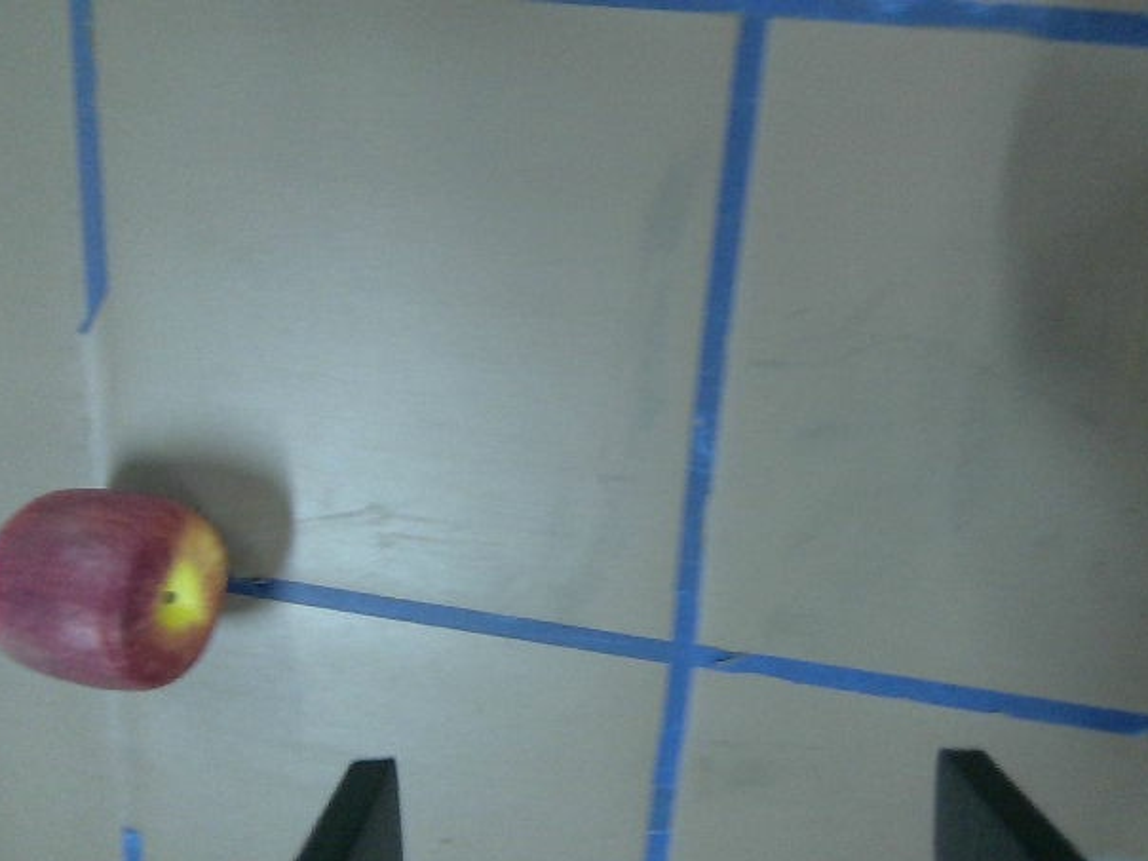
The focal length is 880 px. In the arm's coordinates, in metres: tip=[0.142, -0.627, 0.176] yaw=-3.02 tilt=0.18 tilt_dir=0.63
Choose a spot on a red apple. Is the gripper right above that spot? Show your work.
Red apple: at (105, 580)
Spot straight below the gripper: (701, 515)
Offset right in the image ≈ -0.212 m
Offset up in the image ≈ -0.014 m
Image right, in the arm's axes = (cos(yaw), sin(yaw)) = (cos(-3.02), sin(-3.02)) = (-0.993, -0.121)
Image up, in the arm's axes = (-sin(yaw), cos(yaw)) = (0.121, -0.993)
Move = offset right × image right + offset up × image up = -0.212 × (-0.993, -0.121) + (-0.014) × (0.121, -0.993) = (0.209, 0.040) m
Target = tip + move = (0.142, -0.627) + (0.209, 0.040) = (0.351, -0.587) m
Length of the move = √(0.209² + 0.040²) = 0.213 m
Lined up (within 0.02 m)? 0.213 ≥ 0.02, so no
